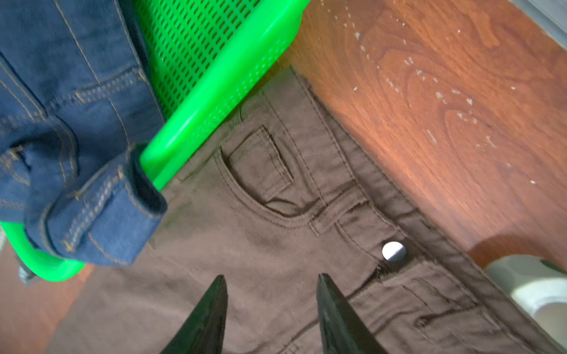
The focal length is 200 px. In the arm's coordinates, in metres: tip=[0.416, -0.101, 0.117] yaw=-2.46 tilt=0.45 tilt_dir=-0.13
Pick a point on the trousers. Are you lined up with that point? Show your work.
Trousers: at (286, 207)
Going straight down, the gripper lands at: (311, 217)
Gap right in the picture ≈ -0.025 m
Gap up in the picture ≈ 0.007 m
Picture right, in the arm's axes = (cos(yaw), sin(yaw)) = (cos(-2.46), sin(-2.46)) = (-0.777, -0.630)
Picture up, in the arm's axes = (-sin(yaw), cos(yaw)) = (0.630, -0.777)
Move = gap right * picture right + gap up * picture up = -0.025 * (-0.777, -0.630) + 0.007 * (0.630, -0.777) = (0.024, 0.010) m
New position = tip + move = (0.416, -0.101) + (0.024, 0.010) = (0.440, -0.091) m
Length of the move = sqrt(0.024^2 + 0.010^2) = 0.026 m
Lined up (within 0.02 m)? 0.026 >= 0.02, so no
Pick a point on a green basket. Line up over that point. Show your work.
Green basket: at (215, 43)
Going straight down, the gripper lands at: (311, 217)
Gap right in the picture ≈ -0.091 m
Gap up in the picture ≈ 0.151 m
Picture right, in the arm's axes = (cos(yaw), sin(yaw)) = (cos(-2.46), sin(-2.46)) = (-0.777, -0.630)
Picture up, in the arm's axes = (-sin(yaw), cos(yaw)) = (0.630, -0.777)
Move = gap right * picture right + gap up * picture up = -0.091 * (-0.777, -0.630) + 0.151 * (0.630, -0.777) = (0.166, -0.060) m
New position = tip + move = (0.416, -0.101) + (0.166, -0.060) = (0.582, -0.161) m
Length of the move = sqrt(0.166^2 + (-0.060)^2) = 0.177 m
Lined up before the move (within 0.02 m)? 0.177 >= 0.02, so no
